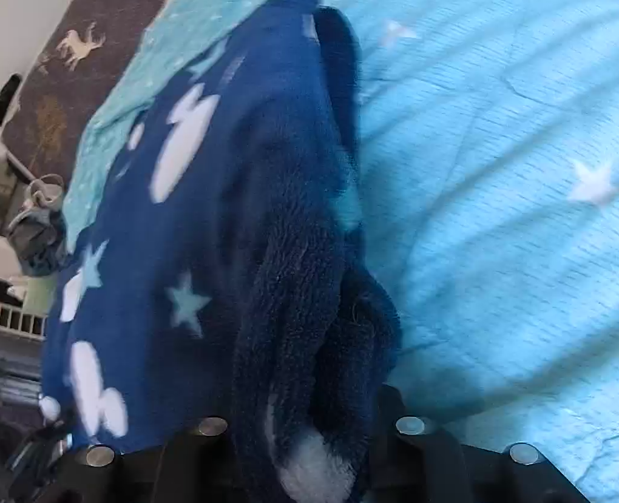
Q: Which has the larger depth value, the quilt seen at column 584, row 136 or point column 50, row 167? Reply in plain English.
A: Looking at the quilt seen at column 584, row 136 and point column 50, row 167, the one further back is point column 50, row 167.
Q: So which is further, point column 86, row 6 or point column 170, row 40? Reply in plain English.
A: Ranking point column 86, row 6 and point column 170, row 40 by depth, the farther comes out as point column 86, row 6.
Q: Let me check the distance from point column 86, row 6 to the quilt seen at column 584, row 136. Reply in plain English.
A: In the real scene, point column 86, row 6 and the quilt seen at column 584, row 136 are separated by 1.340 metres, point to point.
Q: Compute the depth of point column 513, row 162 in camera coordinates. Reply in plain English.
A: Point column 513, row 162 sits 0.116 metres from the camera.
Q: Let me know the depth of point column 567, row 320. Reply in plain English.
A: Seen from the camera, point column 567, row 320 lies at a depth of 0.090 metres.
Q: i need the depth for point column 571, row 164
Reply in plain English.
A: From the viewpoint of this photo, point column 571, row 164 is 0.101 metres away.
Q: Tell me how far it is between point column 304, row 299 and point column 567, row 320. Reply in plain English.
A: The straight-line distance between point column 304, row 299 and point column 567, row 320 is 0.077 metres.
